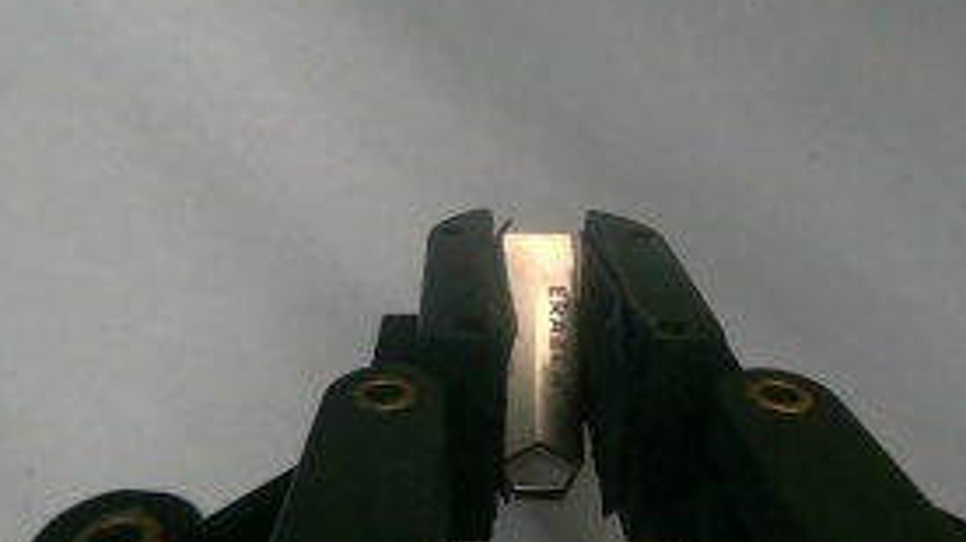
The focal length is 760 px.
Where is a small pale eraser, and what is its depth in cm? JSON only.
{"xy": [544, 365], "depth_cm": 8.9}
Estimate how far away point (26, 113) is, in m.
0.143
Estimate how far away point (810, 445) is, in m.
0.062
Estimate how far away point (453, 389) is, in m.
0.077
